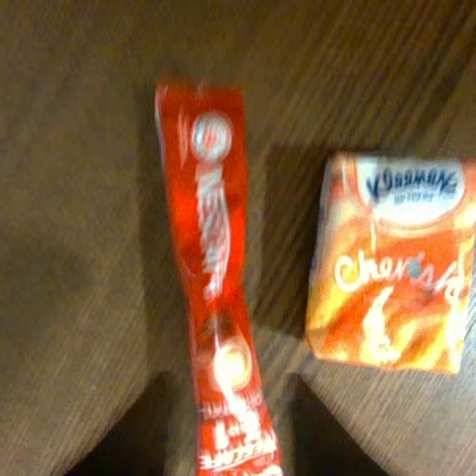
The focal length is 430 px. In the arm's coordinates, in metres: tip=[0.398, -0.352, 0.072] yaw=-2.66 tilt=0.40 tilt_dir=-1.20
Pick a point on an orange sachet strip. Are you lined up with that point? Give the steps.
Orange sachet strip: pixel (200, 110)
Spot straight below the gripper: (220, 335)
Gap right in the picture ≈ -0.008 m
Gap up in the picture ≈ 0.078 m
Picture right, in the arm's axes = (cos(yaw), sin(yaw)) = (cos(-2.66), sin(-2.66)) = (-0.886, -0.463)
Picture up, in the arm's axes = (-sin(yaw), cos(yaw)) = (0.463, -0.886)
Move = gap right × picture right + gap up × picture up = -0.008 × (-0.886, -0.463) + 0.078 × (0.463, -0.886) = (0.043, -0.065) m
New position = tip + move = (0.398, -0.352) + (0.043, -0.065) = (0.441, -0.417) m
Length of the move = √(0.043² + (-0.065)²) = 0.078 m
Lined up (within 0.02 m)? 0.078 ≥ 0.02, so no
